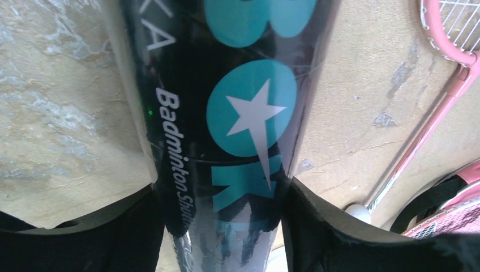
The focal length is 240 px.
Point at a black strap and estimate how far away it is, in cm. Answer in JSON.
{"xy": [442, 192], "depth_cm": 27.9}
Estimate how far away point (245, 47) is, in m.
0.060
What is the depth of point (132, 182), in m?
0.154
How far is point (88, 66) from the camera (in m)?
0.103
